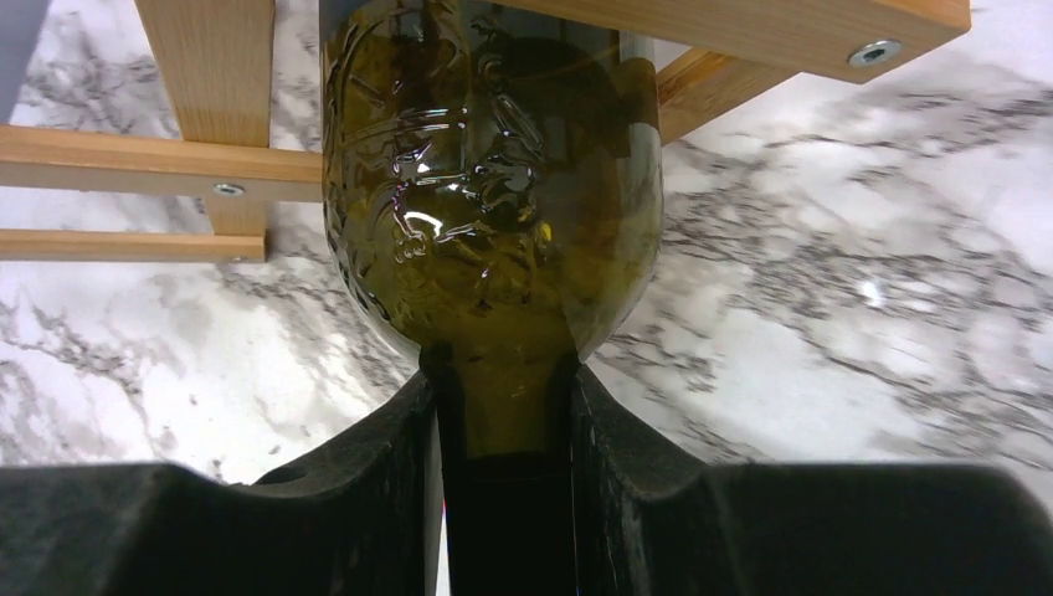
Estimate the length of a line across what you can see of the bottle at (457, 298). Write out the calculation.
Real size ≈ 5.9 cm
Endpoints: (355, 298), (637, 298)
Apparent size = 637 − 355 = 282 px
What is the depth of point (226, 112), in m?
0.12
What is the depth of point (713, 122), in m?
0.18
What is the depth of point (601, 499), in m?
0.07
